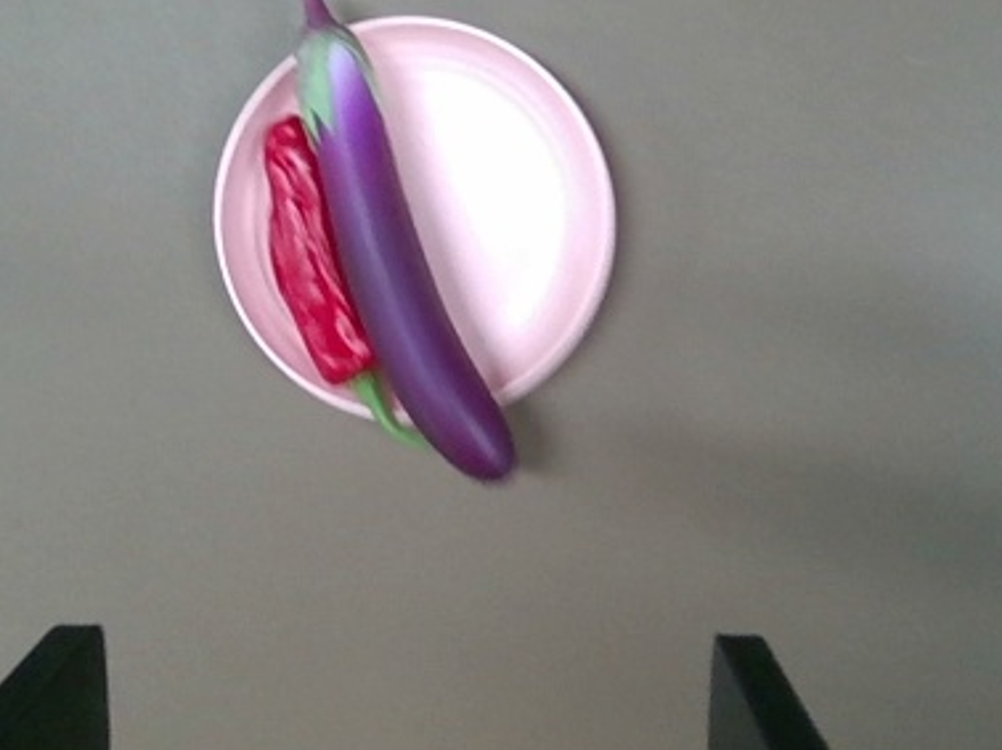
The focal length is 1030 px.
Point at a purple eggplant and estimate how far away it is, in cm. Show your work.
Position in the image: (433, 375)
Endpoints: (304, 31), (473, 474)
Apparent span = sqrt((473 - 304)^2 + (474 - 31)^2) = 474 px
True span ≈ 22.2 cm
Distance = focal length * true span / apparent span = 1030 * 22.2 / 474 = 48.2 cm
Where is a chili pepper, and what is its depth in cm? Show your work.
Position in the image: (298, 239)
Endpoints: (265, 137), (363, 400)
Apparent span = sqrt((363 - 265)^2 + (400 - 137)^2) = 281 px
True span ≈ 14.0 cm
Distance = focal length * true span / apparent span = 1030 * 14.0 / 281 = 51.3 cm
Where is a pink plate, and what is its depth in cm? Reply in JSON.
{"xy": [499, 155], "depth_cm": 51.3}
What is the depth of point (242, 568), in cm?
56.2
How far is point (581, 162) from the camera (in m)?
0.497
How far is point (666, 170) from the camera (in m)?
0.510
